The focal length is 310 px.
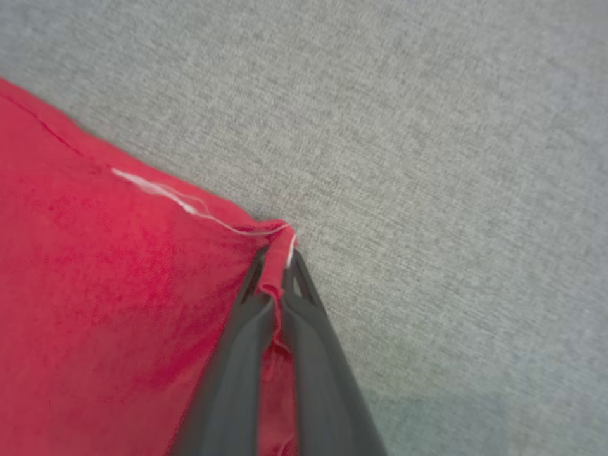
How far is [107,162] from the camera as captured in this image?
9.0 centimetres

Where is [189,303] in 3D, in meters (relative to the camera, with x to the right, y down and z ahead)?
(-0.035, 0.023, 0.092)

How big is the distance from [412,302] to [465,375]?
3.1 cm

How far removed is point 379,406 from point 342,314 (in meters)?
0.032

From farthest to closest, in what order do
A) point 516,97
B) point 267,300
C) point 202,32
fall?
point 516,97 → point 202,32 → point 267,300

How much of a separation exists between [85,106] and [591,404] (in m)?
0.206

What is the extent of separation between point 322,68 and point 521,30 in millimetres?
83

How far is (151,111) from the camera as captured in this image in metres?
0.097

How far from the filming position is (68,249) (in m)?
0.087

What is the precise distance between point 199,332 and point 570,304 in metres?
0.129

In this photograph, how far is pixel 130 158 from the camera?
9.1cm

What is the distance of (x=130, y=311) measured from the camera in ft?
0.292

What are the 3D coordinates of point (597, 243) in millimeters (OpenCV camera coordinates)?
(107, 6, 124)

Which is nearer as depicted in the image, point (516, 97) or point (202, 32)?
point (202, 32)

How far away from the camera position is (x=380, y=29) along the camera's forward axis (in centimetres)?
11.5

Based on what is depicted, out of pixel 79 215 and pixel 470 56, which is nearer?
pixel 79 215

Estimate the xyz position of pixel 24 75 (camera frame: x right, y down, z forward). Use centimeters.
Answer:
(-9.3, -5.1, 9.0)

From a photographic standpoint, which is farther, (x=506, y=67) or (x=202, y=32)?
(x=506, y=67)

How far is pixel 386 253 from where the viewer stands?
109 mm

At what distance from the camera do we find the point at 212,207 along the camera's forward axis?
9.5 centimetres

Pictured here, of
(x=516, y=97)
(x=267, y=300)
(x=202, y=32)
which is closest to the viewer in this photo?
(x=267, y=300)

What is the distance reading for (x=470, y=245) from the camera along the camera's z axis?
0.375 feet

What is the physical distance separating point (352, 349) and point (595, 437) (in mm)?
98
